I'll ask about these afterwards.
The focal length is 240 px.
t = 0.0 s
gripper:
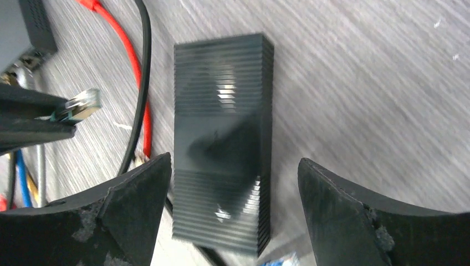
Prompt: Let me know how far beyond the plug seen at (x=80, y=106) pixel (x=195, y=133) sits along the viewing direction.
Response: 3.0 centimetres

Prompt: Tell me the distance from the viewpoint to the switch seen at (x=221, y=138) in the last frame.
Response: 15.5 centimetres

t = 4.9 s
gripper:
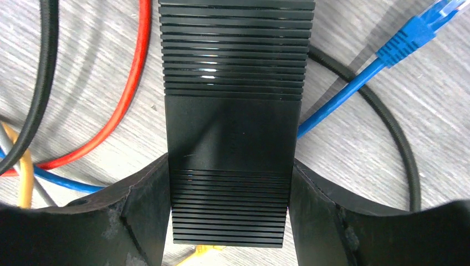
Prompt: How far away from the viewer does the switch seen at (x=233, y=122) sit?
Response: 11.7 centimetres

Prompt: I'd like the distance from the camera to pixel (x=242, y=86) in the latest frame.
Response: 11.0 centimetres

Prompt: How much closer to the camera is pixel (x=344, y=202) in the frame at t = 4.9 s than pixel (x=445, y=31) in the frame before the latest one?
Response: 5.6 centimetres

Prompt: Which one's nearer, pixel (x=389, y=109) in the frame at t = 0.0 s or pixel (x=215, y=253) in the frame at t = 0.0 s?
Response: Pixel (x=389, y=109) in the frame at t = 0.0 s

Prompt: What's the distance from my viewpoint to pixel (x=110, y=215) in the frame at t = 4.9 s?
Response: 6.5 centimetres

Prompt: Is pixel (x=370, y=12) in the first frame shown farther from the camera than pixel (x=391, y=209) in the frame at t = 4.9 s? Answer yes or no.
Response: Yes

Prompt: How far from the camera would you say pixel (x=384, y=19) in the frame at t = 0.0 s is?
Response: 14.3 centimetres

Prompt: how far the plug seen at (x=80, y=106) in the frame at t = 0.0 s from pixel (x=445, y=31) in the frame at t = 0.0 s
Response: 20.7 centimetres

